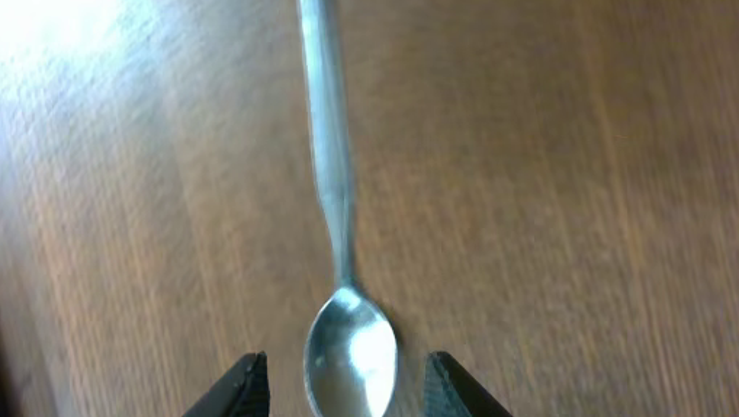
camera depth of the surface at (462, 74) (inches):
5.5
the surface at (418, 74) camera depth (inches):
5.5
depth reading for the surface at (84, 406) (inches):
6.3
